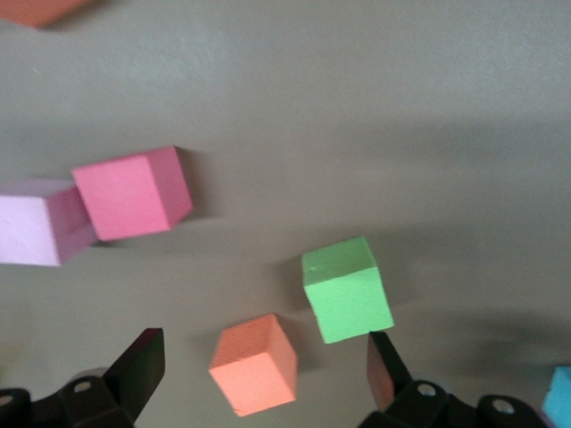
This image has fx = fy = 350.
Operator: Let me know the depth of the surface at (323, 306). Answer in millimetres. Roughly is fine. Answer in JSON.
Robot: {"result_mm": 284}
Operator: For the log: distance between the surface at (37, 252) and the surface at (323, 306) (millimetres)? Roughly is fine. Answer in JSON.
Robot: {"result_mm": 239}
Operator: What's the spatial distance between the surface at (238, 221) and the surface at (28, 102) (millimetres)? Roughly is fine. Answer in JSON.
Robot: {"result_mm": 209}
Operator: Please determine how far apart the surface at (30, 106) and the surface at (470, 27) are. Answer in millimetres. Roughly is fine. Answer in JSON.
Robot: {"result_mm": 371}
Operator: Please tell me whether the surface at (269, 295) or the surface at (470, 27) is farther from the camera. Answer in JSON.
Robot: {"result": "surface at (269, 295)"}
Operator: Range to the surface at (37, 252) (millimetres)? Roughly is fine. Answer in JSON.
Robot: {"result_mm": 281}
